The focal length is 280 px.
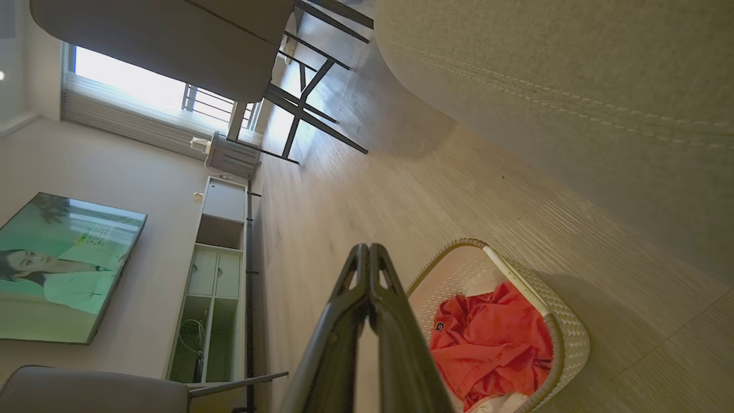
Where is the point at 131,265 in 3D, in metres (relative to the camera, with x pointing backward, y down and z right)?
(-2.052, 0.446, -1.737)

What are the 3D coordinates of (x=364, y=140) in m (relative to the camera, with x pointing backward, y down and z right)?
(-1.154, -0.265, -0.005)

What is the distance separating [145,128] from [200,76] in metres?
3.264

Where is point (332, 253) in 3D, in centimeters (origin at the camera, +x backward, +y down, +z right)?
(-117.8, 20.1, -13.6)

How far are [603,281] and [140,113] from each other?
4143mm

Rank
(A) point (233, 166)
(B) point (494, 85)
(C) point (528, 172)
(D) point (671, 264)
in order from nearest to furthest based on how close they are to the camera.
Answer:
(B) point (494, 85)
(D) point (671, 264)
(C) point (528, 172)
(A) point (233, 166)

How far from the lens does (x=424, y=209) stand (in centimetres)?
74.3

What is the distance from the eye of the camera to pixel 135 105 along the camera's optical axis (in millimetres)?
3144

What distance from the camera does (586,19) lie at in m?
0.158

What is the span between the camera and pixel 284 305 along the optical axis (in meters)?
1.568

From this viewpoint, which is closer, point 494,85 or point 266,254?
point 494,85

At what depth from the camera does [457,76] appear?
277 mm

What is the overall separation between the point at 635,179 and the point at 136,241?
287.4 centimetres

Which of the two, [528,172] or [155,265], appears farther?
[155,265]

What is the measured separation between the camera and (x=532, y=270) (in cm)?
47.1

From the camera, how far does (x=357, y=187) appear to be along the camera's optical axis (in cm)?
111.5

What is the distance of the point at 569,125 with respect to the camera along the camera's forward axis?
0.189 m

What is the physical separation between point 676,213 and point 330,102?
1.667m

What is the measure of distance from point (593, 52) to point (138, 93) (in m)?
4.268

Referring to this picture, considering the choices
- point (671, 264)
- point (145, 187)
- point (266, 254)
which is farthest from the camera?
point (145, 187)

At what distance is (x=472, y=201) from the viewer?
0.615 metres

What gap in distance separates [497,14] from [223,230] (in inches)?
99.97
